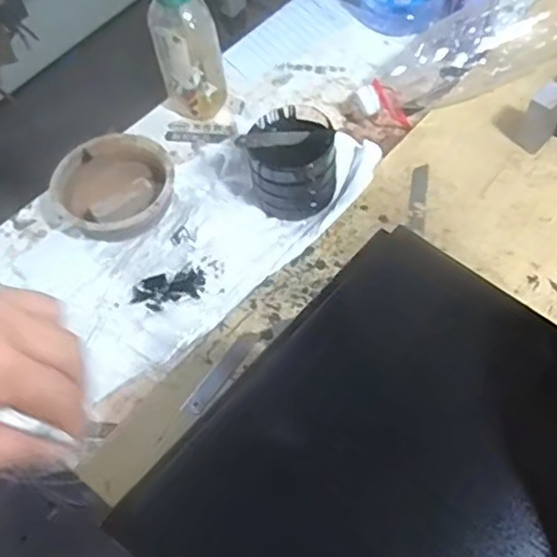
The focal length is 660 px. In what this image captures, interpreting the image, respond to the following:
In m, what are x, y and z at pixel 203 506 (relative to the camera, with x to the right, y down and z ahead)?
(-0.033, 0.103, 0.291)

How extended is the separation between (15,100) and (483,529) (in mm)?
2052

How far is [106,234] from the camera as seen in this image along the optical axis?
73.6 centimetres

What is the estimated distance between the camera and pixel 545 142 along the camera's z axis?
0.74 meters

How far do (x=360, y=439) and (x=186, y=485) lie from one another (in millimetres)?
83

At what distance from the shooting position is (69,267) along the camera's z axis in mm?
722

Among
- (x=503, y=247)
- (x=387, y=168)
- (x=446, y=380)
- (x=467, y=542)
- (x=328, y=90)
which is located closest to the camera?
(x=467, y=542)

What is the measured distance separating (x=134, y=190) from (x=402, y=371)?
488 millimetres

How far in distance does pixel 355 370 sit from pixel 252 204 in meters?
0.45

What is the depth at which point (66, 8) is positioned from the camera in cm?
169.6

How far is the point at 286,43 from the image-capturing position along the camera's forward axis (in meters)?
0.90

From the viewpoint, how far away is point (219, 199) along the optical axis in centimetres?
74.8

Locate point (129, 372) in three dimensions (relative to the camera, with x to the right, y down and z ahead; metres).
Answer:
(-0.145, 0.094, 0.649)

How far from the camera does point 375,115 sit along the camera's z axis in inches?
31.37

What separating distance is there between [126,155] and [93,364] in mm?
258

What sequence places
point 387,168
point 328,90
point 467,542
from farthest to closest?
point 328,90, point 387,168, point 467,542

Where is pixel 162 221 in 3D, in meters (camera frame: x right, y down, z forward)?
(-0.127, -0.062, 0.741)

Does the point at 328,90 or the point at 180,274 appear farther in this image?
the point at 328,90

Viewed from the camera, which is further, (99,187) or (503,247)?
(99,187)

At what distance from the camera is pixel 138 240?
0.73 meters

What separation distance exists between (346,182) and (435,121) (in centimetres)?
13.9

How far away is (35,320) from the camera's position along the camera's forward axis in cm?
30.1
